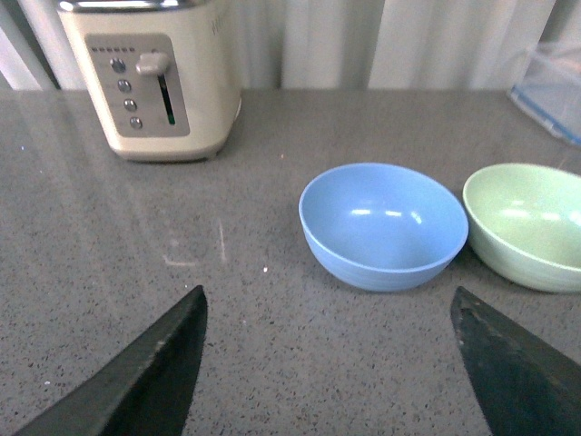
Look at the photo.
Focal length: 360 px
Give the depth of the cream toaster @ (150, 76) relative to the camera.
(A) 14.4 in
(B) 7.8 in
(C) 4.2 in
(D) 26.6 in
(A) 14.4 in
Say the depth of the green bowl @ (526, 222).
(A) 6.9 in
(B) 13.3 in
(B) 13.3 in
i need the depth for the blue bowl @ (383, 226)
(A) 3.4 in
(B) 8.4 in
(C) 5.3 in
(D) 13.2 in
(D) 13.2 in
Distance from camera to the spot at pixel (262, 229) minus distance to the spot at pixel (419, 343): what is it?
(A) 3.8 in
(B) 7.0 in
(A) 3.8 in
